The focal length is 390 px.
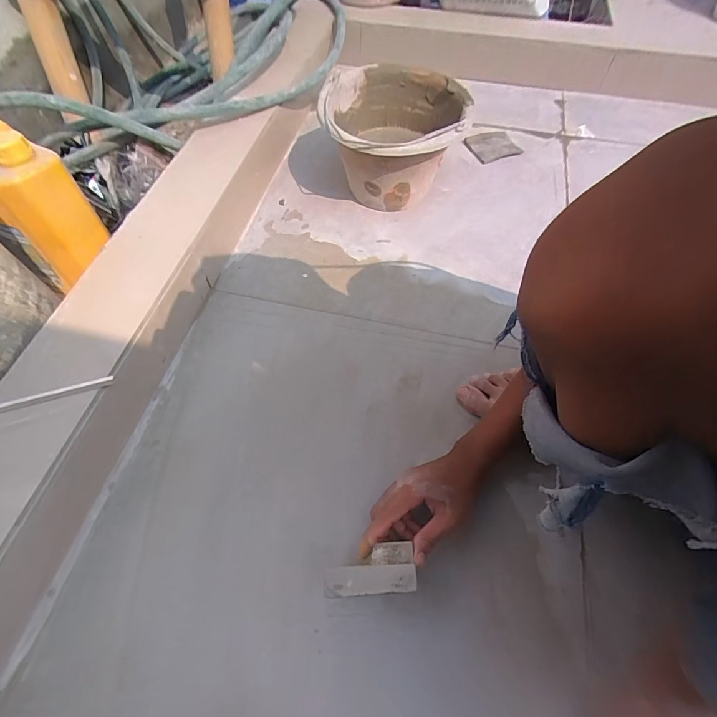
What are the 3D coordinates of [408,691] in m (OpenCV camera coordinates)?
(0.052, 0.343, 0.404)

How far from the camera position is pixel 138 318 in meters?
0.55

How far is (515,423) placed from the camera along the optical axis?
1.530 feet

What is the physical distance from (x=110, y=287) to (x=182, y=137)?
0.64 m

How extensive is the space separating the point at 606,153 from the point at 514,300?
486mm

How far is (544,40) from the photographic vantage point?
35.72 inches

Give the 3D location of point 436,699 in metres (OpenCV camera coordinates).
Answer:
(0.080, 0.347, 0.400)

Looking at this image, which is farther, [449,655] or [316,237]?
[316,237]

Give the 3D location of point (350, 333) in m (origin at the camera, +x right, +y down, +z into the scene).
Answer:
(-0.012, -0.040, 0.622)

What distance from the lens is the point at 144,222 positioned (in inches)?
23.57

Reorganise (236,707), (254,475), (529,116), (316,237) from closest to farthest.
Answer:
1. (236,707)
2. (254,475)
3. (316,237)
4. (529,116)

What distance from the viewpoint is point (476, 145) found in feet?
2.82

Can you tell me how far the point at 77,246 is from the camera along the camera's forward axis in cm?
57.7

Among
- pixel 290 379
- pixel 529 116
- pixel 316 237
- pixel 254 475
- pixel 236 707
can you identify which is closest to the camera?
pixel 236 707

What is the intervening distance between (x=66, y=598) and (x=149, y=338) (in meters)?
0.31

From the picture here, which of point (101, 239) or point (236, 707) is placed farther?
point (101, 239)

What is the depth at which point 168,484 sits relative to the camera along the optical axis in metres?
0.50

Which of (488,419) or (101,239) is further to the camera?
(101,239)

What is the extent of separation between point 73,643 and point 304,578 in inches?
9.55

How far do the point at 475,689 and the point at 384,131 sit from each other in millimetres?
885

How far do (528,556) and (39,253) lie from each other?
2.589 feet

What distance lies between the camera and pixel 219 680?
401mm

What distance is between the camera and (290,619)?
0.43 meters
